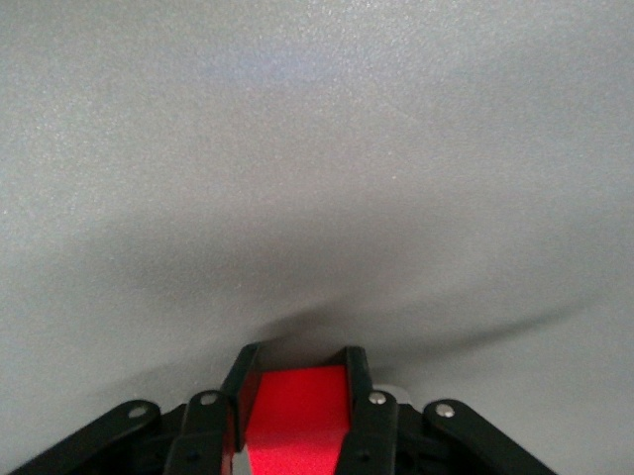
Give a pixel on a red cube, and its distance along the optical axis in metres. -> (297, 415), 0.125 metres
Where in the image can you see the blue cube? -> No blue cube in view.
